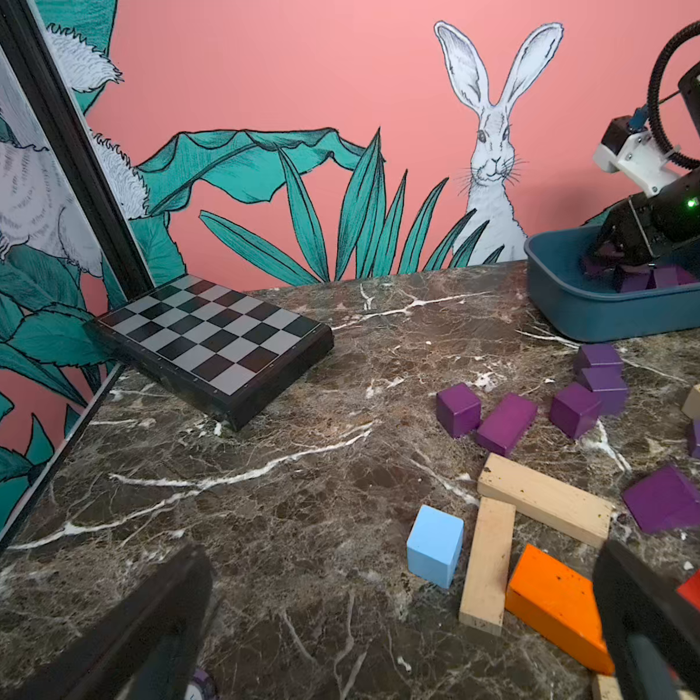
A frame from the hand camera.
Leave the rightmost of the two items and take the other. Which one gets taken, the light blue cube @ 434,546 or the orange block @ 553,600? the light blue cube
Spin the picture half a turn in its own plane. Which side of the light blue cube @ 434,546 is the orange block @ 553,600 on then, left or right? left
